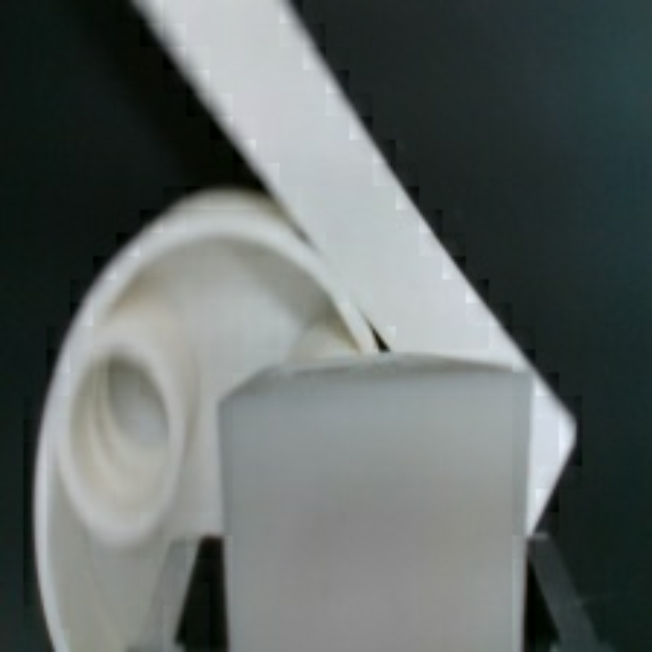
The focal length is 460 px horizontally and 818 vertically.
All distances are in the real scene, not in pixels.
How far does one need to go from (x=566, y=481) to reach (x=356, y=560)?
5.00 inches

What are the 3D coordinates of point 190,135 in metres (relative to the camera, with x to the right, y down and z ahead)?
(-0.042, -0.031, 0.137)

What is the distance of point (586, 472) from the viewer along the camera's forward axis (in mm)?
163

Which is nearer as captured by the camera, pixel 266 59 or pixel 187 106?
pixel 266 59

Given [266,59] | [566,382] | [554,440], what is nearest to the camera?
[266,59]

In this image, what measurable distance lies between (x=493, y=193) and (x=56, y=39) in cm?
13.3

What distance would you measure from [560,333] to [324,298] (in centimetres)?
8.3

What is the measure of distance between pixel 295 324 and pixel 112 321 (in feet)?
0.163

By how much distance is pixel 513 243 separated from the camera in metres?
0.150

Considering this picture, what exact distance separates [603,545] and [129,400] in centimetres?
16.6

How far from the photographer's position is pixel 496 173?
0.480 ft

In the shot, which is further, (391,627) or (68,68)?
(68,68)

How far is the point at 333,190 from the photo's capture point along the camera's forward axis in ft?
0.377

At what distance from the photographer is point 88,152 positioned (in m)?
0.137

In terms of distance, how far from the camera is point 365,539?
6.4 cm

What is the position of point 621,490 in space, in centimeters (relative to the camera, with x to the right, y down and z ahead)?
(10.4, 3.4, 16.5)

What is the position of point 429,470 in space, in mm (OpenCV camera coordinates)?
(14, 12, 65)

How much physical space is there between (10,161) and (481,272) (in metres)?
0.146

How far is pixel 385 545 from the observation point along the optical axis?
0.212 ft

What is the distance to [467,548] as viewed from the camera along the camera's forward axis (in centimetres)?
6.6

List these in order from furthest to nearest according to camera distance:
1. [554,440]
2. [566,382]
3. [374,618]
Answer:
1. [566,382]
2. [554,440]
3. [374,618]

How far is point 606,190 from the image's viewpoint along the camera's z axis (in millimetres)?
150

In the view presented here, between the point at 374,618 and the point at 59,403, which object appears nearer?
the point at 374,618
